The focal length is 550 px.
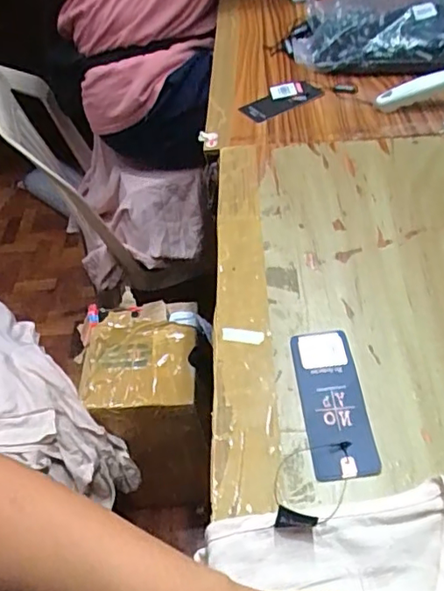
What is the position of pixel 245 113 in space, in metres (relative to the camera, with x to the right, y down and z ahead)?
(0.030, -0.231, 0.696)

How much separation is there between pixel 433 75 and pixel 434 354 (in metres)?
0.385

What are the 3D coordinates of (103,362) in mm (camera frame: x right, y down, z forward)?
(-211, 121, 1010)

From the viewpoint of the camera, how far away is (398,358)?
431 millimetres

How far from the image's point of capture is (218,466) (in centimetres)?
39.0

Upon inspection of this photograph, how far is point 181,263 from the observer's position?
1.164m

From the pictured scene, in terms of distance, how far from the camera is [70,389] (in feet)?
3.231

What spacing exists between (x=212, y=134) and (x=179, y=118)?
13.26 inches

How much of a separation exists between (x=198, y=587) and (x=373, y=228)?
35.1cm

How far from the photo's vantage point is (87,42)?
3.135 ft

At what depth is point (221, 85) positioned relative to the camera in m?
0.799

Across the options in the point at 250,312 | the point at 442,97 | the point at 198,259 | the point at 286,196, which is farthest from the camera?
the point at 198,259

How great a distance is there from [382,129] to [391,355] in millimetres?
327

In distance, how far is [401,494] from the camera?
363 millimetres

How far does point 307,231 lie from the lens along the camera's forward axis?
531 millimetres

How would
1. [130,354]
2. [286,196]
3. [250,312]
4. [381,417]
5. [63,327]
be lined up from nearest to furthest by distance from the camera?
[381,417], [250,312], [286,196], [130,354], [63,327]

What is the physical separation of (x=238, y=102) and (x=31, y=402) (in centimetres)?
56.9

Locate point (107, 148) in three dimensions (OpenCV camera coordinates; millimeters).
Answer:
(-228, -293, 1106)

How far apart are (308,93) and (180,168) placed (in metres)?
0.430

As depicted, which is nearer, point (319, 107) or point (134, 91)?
point (319, 107)

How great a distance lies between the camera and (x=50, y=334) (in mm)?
1628

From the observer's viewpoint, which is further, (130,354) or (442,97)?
(130,354)
